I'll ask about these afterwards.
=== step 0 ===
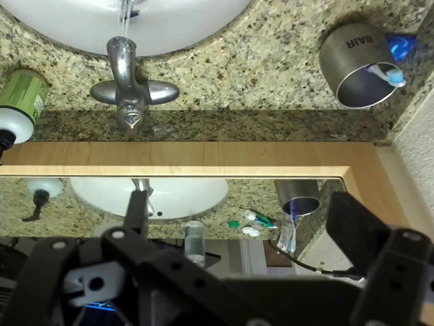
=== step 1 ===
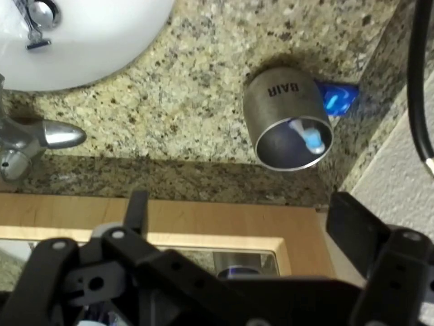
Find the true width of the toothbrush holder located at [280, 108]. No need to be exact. about 80 millimetres
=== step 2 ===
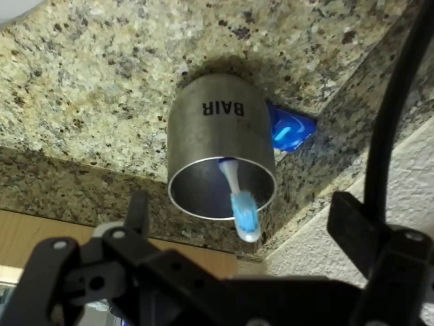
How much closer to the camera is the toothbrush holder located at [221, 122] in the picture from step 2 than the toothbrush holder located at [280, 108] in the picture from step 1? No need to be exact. 99 millimetres
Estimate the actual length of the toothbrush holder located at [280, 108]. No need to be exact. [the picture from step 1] about 118 millimetres
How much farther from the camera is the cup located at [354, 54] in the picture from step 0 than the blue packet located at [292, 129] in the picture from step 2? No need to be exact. 126 millimetres
